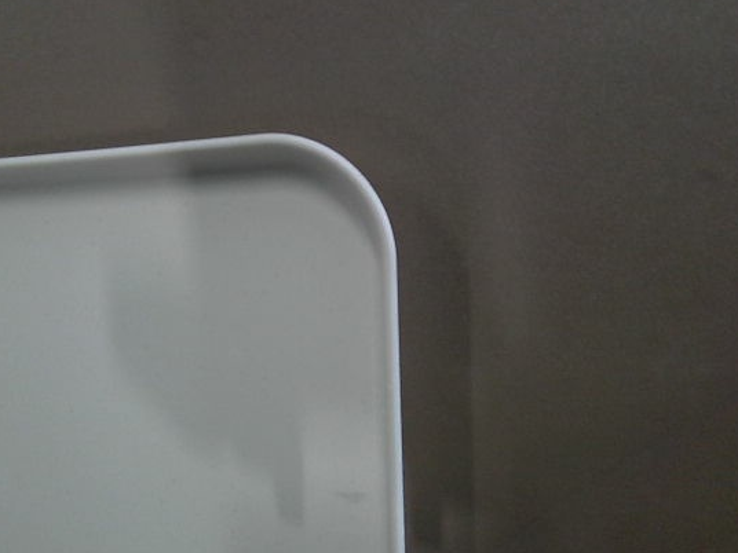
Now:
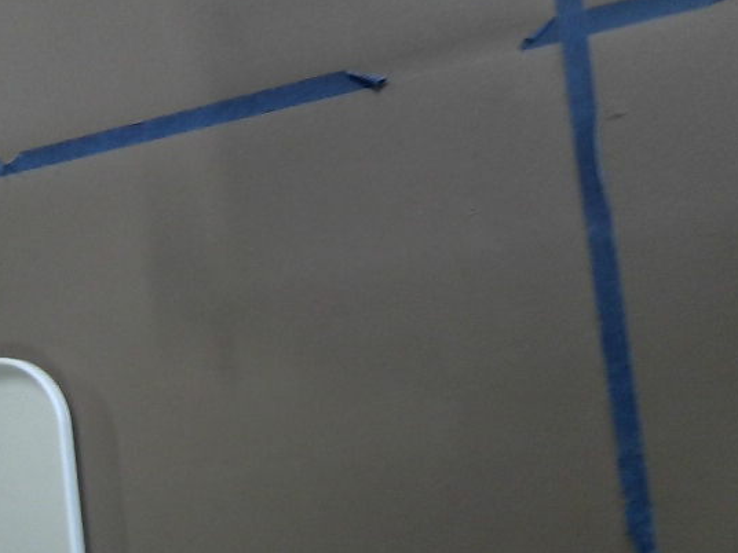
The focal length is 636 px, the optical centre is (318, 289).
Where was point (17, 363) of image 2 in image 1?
[298, 151]
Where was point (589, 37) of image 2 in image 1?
out of view
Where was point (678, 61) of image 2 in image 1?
out of view
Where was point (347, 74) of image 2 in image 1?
out of view
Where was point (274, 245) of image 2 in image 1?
out of view
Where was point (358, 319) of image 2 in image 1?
out of view
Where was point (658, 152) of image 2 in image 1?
out of view
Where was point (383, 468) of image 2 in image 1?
out of view
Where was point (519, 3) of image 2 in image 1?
out of view
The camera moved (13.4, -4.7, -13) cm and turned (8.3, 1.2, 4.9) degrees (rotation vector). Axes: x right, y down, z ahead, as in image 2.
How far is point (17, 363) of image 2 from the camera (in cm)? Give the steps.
Match in image 1: (298, 151)
Lens distortion: small
Without the rotation = (298, 151) rotated by (-8.3, -1.2, -4.9) degrees = (278, 248)
Disparity in x = 278 - 17 = 261 px
Pixels from centre = 278 - 318 = -40 px
Depth = (focal length × move right - pixels from centre × move ahead) / disparity = (636 × 13.4 - (-40) × (-13)) / 261 = (8522.4 - 520) / 261 = 8002.4 / 261 = 30.7 cm
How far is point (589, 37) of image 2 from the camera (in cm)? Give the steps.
Match in image 1: out of view, so can't triangulate
Depth ≈ 24.5 cm
